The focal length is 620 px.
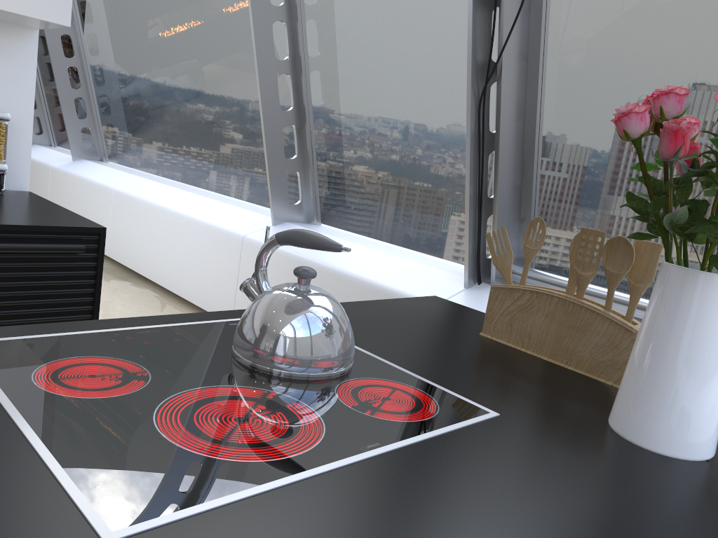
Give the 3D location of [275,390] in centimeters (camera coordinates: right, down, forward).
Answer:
(-13, 19, 95)

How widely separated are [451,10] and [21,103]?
1917 millimetres

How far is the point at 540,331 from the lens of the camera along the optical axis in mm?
1382

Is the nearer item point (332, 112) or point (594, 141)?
point (594, 141)

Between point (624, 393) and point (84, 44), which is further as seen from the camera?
point (84, 44)

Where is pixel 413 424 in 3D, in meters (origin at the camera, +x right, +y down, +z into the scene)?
(0.08, 0.23, 0.91)

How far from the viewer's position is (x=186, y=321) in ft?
4.02

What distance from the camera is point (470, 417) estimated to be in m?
0.97

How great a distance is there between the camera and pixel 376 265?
3222 millimetres

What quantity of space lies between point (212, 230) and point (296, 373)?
3.20 meters

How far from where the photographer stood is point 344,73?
352 cm

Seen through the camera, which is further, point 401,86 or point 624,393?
point 401,86

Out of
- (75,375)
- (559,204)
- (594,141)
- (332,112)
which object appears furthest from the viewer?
(332,112)

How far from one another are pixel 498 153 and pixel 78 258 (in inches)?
67.1

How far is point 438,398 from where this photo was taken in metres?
1.03

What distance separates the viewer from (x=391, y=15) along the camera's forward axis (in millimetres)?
3145

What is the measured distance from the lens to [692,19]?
2.17m

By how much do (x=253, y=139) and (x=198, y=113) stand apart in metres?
0.74

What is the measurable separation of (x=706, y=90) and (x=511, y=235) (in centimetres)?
98

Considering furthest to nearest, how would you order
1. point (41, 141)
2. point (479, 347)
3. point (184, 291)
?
1. point (41, 141)
2. point (184, 291)
3. point (479, 347)

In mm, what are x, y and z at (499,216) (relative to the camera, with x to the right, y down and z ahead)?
(627, -236, 2772)

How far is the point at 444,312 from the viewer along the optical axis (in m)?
1.67

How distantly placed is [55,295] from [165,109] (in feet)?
11.6
